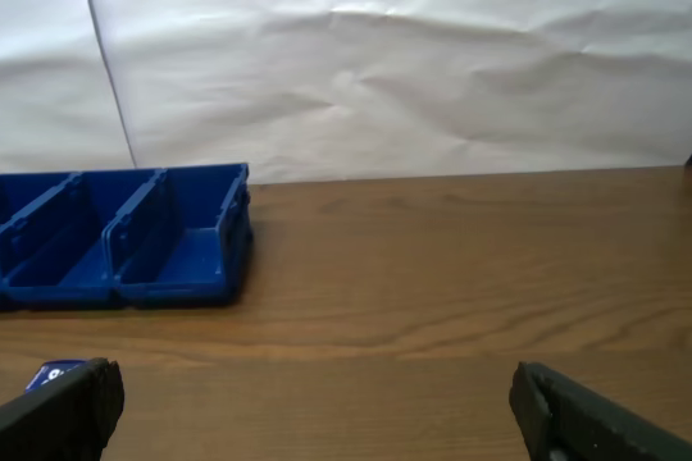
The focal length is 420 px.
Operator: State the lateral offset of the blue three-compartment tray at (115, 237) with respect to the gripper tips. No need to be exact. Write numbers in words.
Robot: eighteen centimetres left
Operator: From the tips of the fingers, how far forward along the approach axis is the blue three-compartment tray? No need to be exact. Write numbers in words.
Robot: twenty-three centimetres
